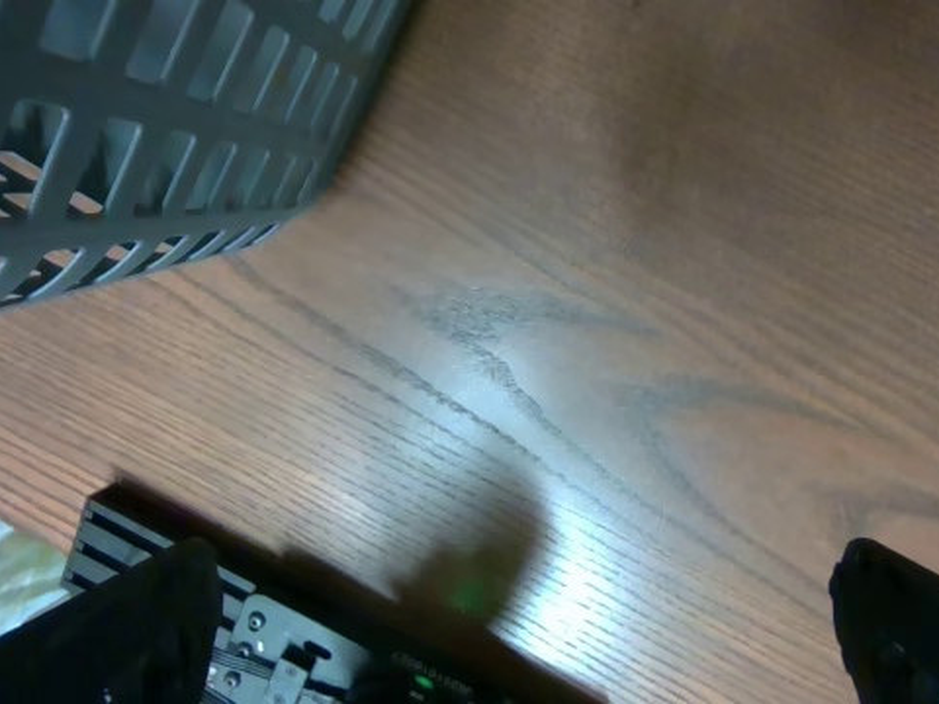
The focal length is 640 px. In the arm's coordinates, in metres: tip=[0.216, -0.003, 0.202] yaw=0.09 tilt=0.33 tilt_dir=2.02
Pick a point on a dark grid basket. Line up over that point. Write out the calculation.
Dark grid basket: at (120, 130)
Where the gripper would land: (568, 355)
Gap right in the picture ≈ -0.105 m
Gap up in the picture ≈ 0.078 m
Picture right, in the arm's axes = (cos(yaw), sin(yaw)) = (cos(0.09), sin(0.09)) = (0.996, 0.090)
Picture up, in the arm's axes = (-sin(yaw), cos(yaw)) = (-0.090, 0.996)
Move = gap right × picture right + gap up × picture up = -0.105 × (0.996, 0.090) + 0.078 × (-0.090, 0.996) = (-0.112, 0.068) m
New position = tip + move = (0.216, -0.003) + (-0.112, 0.068) = (0.104, 0.065) m
Distance to move = √((-0.112)² + 0.068²) = 0.131 m
Lined up before moving (within 0.02 m)? 0.131 ≥ 0.02, so no
